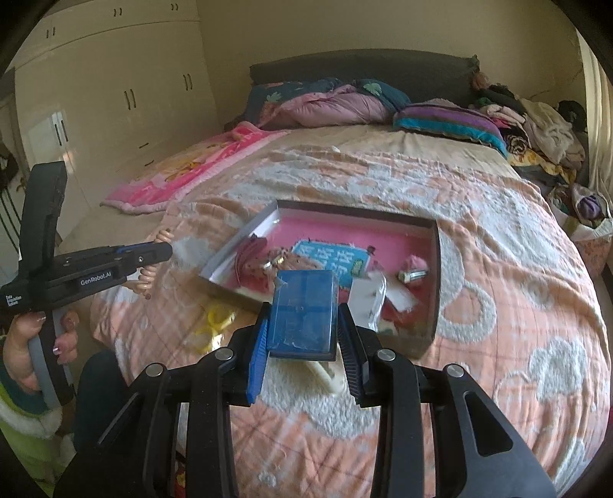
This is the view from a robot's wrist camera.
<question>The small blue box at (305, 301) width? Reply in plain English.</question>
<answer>Edge to edge, the small blue box at (305, 301) spans 30 millimetres.</answer>
